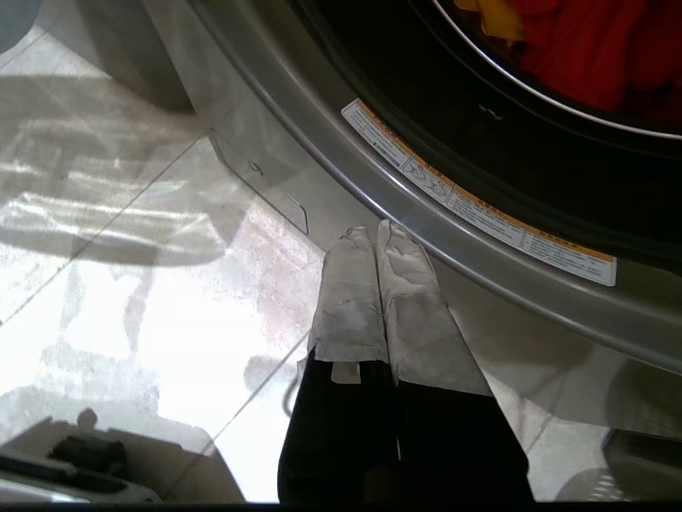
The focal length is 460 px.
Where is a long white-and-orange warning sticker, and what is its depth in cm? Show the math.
Pixel: (475, 213)
Endpoints: (341, 116), (614, 284)
Size in the image = √((614 − 341)² + (284 − 116)²) = 321 px
Physical size ≈ 24.7 cm
Depth = focal length × physical size / size in the image = 460 × 24.7 / 321 = 35.4 cm
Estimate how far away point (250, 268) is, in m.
0.68
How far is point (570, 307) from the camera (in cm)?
34.8
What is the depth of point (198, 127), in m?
0.73
